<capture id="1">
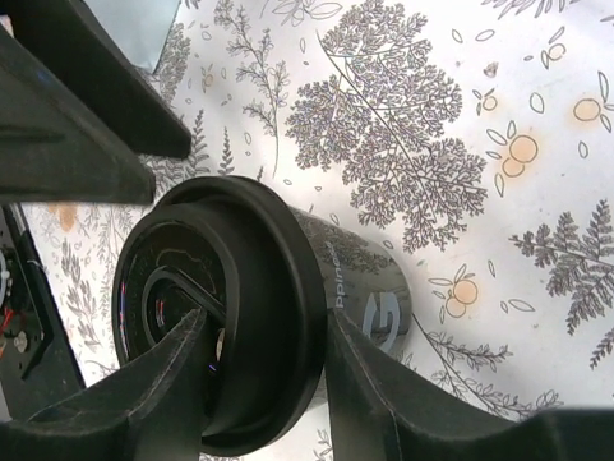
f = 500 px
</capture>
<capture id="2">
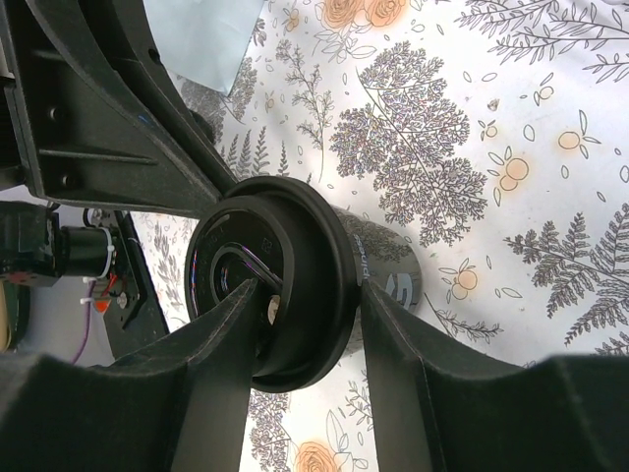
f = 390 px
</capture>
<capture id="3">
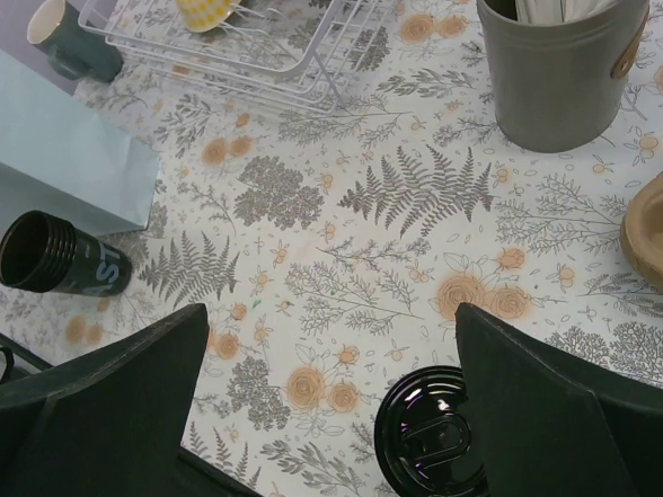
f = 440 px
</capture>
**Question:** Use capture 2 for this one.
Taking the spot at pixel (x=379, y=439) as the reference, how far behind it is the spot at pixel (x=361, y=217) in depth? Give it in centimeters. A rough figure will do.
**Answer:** 14 centimeters

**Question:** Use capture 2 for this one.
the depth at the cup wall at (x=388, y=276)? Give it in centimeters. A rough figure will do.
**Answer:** 23 centimeters

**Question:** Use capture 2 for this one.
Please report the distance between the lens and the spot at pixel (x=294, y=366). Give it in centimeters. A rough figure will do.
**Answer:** 14 centimeters

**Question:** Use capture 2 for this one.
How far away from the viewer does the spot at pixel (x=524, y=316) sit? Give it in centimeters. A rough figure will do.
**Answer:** 18 centimeters

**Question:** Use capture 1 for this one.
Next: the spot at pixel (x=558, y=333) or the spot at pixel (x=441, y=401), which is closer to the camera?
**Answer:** The spot at pixel (x=441, y=401)

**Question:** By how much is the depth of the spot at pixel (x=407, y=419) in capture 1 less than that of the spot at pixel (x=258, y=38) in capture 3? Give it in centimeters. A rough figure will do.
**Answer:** 54 centimeters

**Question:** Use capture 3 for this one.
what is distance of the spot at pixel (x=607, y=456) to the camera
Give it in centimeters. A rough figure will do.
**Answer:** 7 centimeters

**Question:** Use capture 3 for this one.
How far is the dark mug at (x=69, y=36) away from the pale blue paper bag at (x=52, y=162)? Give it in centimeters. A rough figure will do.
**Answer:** 28 centimeters

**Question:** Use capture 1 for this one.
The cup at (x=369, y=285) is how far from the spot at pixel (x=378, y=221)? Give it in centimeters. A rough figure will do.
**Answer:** 6 centimeters

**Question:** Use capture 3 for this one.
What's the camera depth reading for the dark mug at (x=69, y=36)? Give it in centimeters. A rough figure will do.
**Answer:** 64 centimeters

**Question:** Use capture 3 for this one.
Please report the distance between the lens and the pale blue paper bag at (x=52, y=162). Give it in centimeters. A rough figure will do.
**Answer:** 48 centimeters

